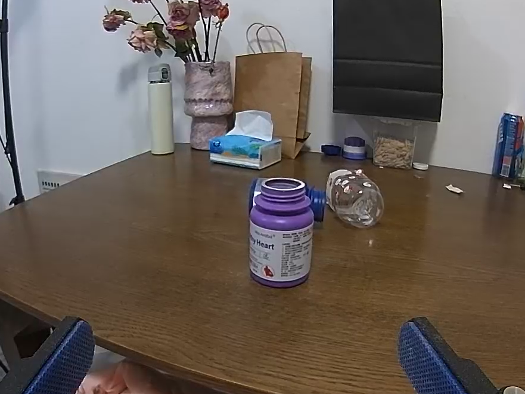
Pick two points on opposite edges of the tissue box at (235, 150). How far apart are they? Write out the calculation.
Actual span ~ 16.3 cm
Edge pixels: (209, 149), (281, 154)
Span in pixels = sqrt((281 - 209)**2 + (154 - 149)**2) = 72 px
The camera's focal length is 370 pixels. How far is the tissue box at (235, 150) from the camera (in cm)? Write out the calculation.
Depth = focal length * actual span / span in pixels = 370 * 16.3 / 72 = 83.8 cm
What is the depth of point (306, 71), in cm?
86.3
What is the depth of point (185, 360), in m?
0.27
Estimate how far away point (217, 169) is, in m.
0.79
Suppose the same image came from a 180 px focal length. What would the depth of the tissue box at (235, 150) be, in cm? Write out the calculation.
Depth = focal length * actual span / span in pixels = 180 * 16.3 / 72 = 40.8 cm
